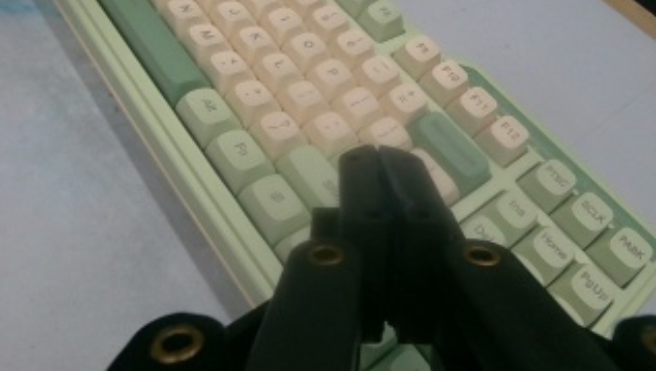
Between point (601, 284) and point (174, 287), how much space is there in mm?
153

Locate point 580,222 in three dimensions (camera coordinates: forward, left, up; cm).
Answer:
(17.3, -9.9, -1.5)

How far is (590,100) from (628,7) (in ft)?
0.688

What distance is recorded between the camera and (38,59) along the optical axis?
0.662 feet

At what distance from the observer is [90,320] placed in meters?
0.149

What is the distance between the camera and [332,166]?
170 mm

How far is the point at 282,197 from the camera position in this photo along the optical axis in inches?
6.22

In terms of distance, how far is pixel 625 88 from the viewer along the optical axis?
305 millimetres

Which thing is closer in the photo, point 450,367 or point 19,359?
point 450,367

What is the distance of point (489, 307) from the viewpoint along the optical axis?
0.203ft

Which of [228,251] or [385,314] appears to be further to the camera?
[228,251]

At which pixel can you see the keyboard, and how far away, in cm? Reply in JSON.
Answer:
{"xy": [245, 59], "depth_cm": 19.6}

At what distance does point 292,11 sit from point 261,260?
0.401 ft

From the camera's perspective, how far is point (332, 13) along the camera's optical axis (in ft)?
0.697

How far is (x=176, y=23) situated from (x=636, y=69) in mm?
322

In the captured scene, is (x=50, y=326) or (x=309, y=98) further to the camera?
(x=309, y=98)

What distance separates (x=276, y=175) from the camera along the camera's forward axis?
16.3cm

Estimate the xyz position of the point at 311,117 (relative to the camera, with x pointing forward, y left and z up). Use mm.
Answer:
(182, 7, 28)
